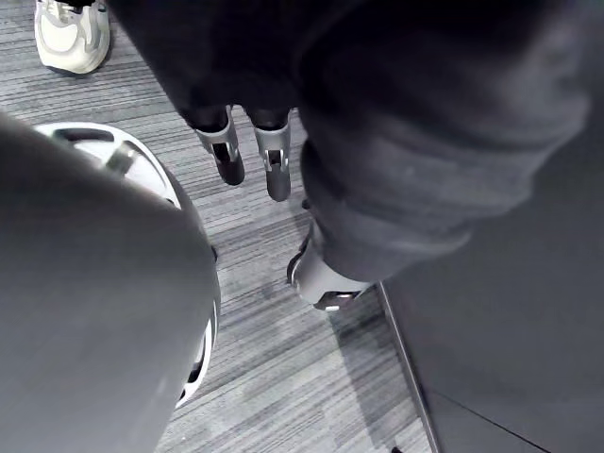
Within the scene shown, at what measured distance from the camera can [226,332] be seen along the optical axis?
21.55 inches

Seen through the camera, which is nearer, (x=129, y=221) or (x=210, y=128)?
(x=129, y=221)

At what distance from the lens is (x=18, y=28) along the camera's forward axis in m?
0.442

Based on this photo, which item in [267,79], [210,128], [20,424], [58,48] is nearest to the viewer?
[20,424]

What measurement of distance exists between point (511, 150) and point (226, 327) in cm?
56.1

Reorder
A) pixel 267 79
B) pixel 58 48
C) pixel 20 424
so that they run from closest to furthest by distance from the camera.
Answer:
pixel 20 424 < pixel 267 79 < pixel 58 48

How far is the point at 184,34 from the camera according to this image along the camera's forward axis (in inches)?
2.46

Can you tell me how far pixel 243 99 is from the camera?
0.084 m

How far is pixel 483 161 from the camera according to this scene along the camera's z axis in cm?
6.2

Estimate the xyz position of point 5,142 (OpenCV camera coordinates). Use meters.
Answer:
(-0.069, -0.022, 0.063)

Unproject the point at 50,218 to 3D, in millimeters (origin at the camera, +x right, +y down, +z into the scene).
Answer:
(-61, -5, 66)

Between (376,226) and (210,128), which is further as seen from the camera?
(210,128)

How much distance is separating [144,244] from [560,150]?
0.251 metres

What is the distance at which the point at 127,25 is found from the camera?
0.066 meters

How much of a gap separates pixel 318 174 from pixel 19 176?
70 mm

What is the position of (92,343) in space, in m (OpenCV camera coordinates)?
(-0.052, 0.025, 0.069)

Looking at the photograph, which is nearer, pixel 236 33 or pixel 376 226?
pixel 236 33

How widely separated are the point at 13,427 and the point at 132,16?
8.8 cm

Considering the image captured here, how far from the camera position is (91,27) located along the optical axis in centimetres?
47.7

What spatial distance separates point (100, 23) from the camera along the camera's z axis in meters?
0.485

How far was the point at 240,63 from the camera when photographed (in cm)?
6.9

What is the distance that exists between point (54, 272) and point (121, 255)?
1.7cm

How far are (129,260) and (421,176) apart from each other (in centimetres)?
8.2
